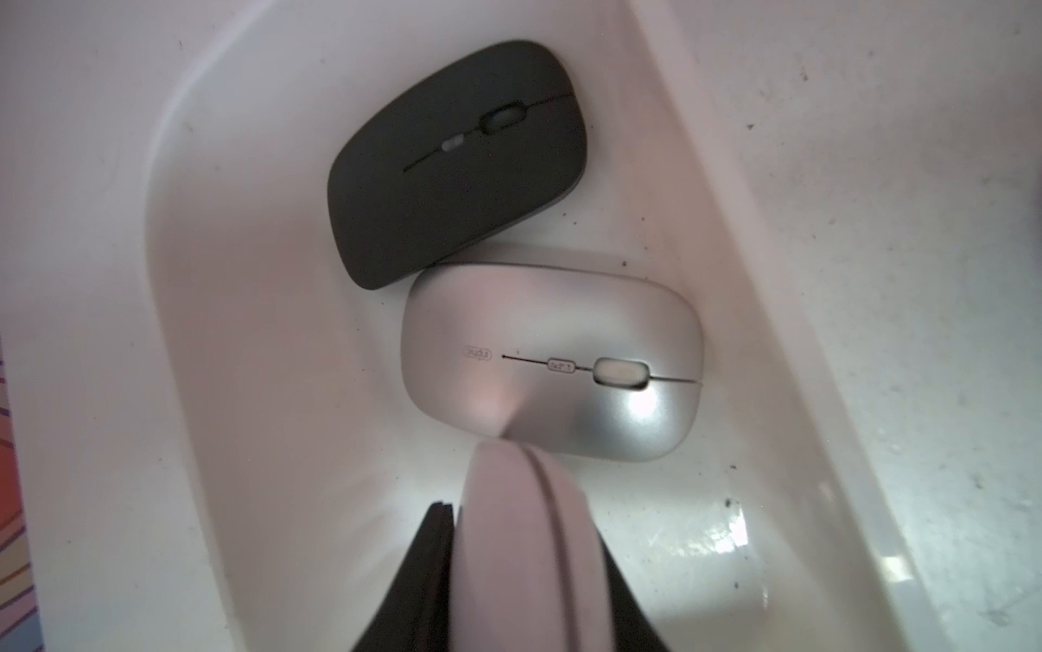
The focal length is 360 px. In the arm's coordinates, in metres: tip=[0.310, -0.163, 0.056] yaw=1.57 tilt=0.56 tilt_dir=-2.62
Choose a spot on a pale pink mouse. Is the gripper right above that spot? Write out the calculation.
Pale pink mouse: at (508, 553)
Going straight down, the gripper lands at: (523, 526)
Gap right in the image: about 0.004 m
Gap up in the image: about 0.007 m (measured parallel to the ground, though from here the point appears below the landing spot)
Image right, in the arm's axes = (cos(yaw), sin(yaw)) = (cos(1.57), sin(1.57)) = (0.001, 1.000)
Image up, in the arm's axes = (-sin(yaw), cos(yaw)) = (-1.000, 0.001)
Move = gap right * image right + gap up * image up = 0.004 * (0.001, 1.000) + 0.007 * (-1.000, 0.001) = (-0.007, 0.004) m
Goal = tip + move = (0.310, -0.163) + (-0.007, 0.004) = (0.303, -0.159) m
Distance to move = sqrt((-0.007)^2 + 0.004^2) = 0.008 m
Lined up (within 0.02 m)? 0.008 < 0.02, so yes
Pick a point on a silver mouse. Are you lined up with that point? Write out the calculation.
Silver mouse: at (552, 360)
Going straight down, the gripper lands at: (523, 526)
Gap right in the image: about 0.003 m
Gap up in the image: about 0.039 m
Image right, in the arm's axes = (cos(yaw), sin(yaw)) = (cos(1.57), sin(1.57)) = (0.001, 1.000)
Image up, in the arm's axes = (-sin(yaw), cos(yaw)) = (-1.000, 0.001)
Move = gap right * image right + gap up * image up = 0.003 * (0.001, 1.000) + 0.039 * (-1.000, 0.001) = (-0.039, 0.003) m
Goal = tip + move = (0.310, -0.163) + (-0.039, 0.003) = (0.271, -0.160) m
Distance to move = sqrt((-0.039)^2 + 0.003^2) = 0.039 m
Lined up (within 0.02 m)? 0.039 >= 0.02, so no
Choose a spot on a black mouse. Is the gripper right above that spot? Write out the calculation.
Black mouse: at (456, 164)
Going straight down, the gripper lands at: (523, 526)
Gap right in the image: about -0.031 m
Gap up in the image: about 0.102 m
Image right, in the arm's axes = (cos(yaw), sin(yaw)) = (cos(1.57), sin(1.57)) = (0.001, 1.000)
Image up, in the arm's axes = (-sin(yaw), cos(yaw)) = (-1.000, 0.001)
Move = gap right * image right + gap up * image up = -0.031 * (0.001, 1.000) + 0.102 * (-1.000, 0.001) = (-0.102, -0.031) m
Goal = tip + move = (0.310, -0.163) + (-0.102, -0.031) = (0.208, -0.194) m
Distance to move = sqrt((-0.102)^2 + (-0.031)^2) = 0.107 m
Lined up (within 0.02 m)? 0.107 >= 0.02, so no
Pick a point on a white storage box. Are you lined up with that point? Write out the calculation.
White storage box: at (185, 236)
Going straight down, the gripper lands at: (523, 526)
Gap right in the image: about -0.120 m
Gap up in the image: about 0.079 m
Image right, in the arm's axes = (cos(yaw), sin(yaw)) = (cos(1.57), sin(1.57)) = (0.001, 1.000)
Image up, in the arm's axes = (-sin(yaw), cos(yaw)) = (-1.000, 0.001)
Move = gap right * image right + gap up * image up = -0.120 * (0.001, 1.000) + 0.079 * (-1.000, 0.001) = (-0.079, -0.120) m
Goal = tip + move = (0.310, -0.163) + (-0.079, -0.120) = (0.231, -0.283) m
Distance to move = sqrt((-0.079)^2 + (-0.120)^2) = 0.144 m
Lined up (within 0.02 m)? 0.144 >= 0.02, so no
